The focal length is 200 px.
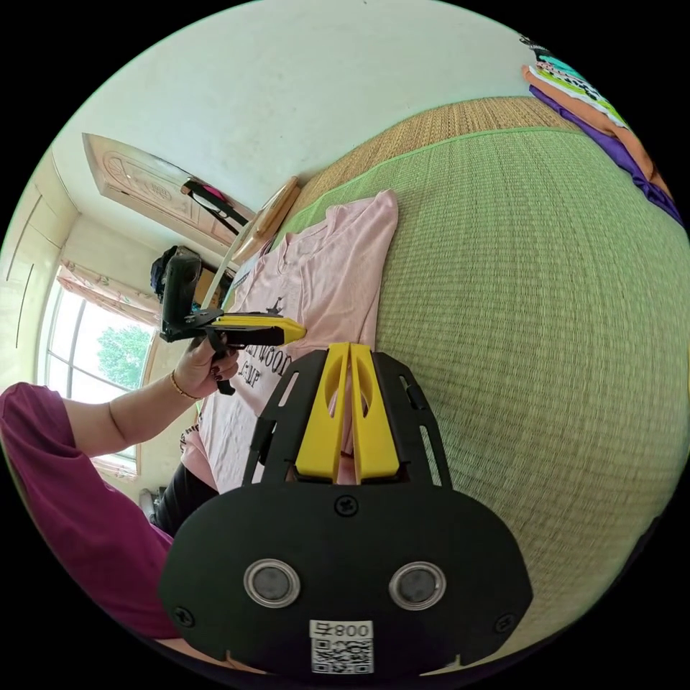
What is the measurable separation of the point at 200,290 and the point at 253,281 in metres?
1.739

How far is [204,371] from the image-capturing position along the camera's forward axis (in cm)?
20.5

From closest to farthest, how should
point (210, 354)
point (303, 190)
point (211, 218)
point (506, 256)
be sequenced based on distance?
point (506, 256), point (210, 354), point (303, 190), point (211, 218)

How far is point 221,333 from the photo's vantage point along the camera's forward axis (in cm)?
18.6

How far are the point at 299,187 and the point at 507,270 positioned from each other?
0.823 meters

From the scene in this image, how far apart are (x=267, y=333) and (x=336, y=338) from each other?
0.073 meters

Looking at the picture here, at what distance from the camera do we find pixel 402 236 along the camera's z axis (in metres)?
0.189

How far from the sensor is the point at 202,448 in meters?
0.389

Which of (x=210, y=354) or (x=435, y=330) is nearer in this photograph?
(x=435, y=330)

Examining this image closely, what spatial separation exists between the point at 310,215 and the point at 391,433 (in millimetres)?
497

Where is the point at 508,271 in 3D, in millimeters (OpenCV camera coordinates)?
(114, -55, 108)

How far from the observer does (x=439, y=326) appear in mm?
136

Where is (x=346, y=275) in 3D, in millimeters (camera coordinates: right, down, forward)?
(-1, -87, 228)

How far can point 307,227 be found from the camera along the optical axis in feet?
1.256

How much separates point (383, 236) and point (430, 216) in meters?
0.057

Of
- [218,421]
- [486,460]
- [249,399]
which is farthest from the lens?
[218,421]

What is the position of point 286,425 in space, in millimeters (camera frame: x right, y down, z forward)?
(-23, 28, 70)

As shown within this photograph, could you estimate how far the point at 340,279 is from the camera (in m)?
0.233

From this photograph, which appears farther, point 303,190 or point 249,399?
point 303,190

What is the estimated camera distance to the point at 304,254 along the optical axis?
33.8 centimetres

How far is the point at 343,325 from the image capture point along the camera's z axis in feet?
0.672

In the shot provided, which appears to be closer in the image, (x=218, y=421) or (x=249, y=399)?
(x=249, y=399)

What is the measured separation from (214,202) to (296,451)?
1.255 metres
